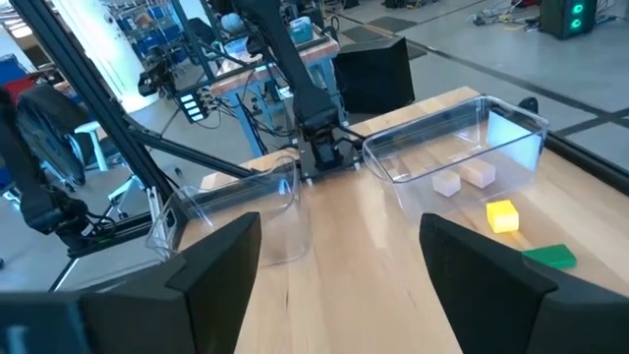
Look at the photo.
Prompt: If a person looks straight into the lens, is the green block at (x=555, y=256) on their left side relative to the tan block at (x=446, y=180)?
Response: yes

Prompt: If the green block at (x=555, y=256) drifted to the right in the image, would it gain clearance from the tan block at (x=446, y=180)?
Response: yes

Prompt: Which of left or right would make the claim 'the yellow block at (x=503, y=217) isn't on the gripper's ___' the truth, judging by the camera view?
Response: left

